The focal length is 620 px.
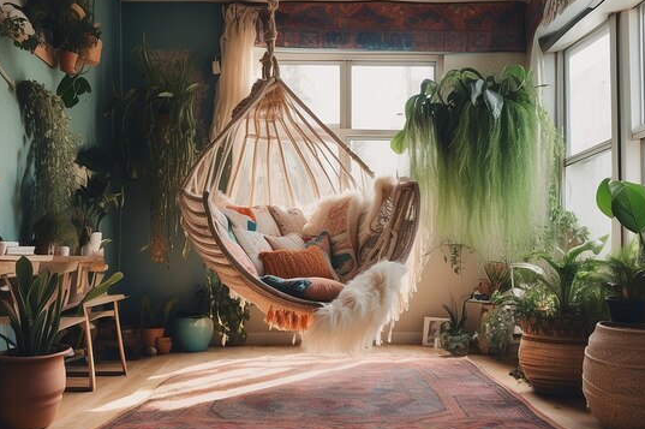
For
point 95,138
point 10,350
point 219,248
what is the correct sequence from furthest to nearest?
1. point 95,138
2. point 219,248
3. point 10,350

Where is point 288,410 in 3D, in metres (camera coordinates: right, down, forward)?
(-0.13, 0.77, 2.42)

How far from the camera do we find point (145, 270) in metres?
4.28

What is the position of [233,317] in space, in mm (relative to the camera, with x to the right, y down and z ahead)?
(-589, 684, 4074)

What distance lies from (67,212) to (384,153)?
88.2 inches

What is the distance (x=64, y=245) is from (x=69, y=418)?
2.68ft

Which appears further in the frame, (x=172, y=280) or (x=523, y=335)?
(x=172, y=280)

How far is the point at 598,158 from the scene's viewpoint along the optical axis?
3.64 meters

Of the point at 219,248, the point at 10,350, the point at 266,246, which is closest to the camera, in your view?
the point at 10,350

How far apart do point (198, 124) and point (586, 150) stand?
2512 mm

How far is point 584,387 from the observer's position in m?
2.22

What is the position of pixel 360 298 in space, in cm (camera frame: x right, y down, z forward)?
(15, 33, 238)

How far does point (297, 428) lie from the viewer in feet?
7.06

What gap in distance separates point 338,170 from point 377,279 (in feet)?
6.61

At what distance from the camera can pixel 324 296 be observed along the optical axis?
257 centimetres

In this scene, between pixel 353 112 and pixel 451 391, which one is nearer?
pixel 451 391

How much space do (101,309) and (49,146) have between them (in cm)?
139

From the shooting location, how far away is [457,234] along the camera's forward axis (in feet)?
13.0

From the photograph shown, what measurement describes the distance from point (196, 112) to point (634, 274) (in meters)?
2.90

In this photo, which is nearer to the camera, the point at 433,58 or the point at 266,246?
the point at 266,246

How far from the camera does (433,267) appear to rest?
14.3 feet

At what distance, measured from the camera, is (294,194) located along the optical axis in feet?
13.1

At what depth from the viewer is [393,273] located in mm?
2458
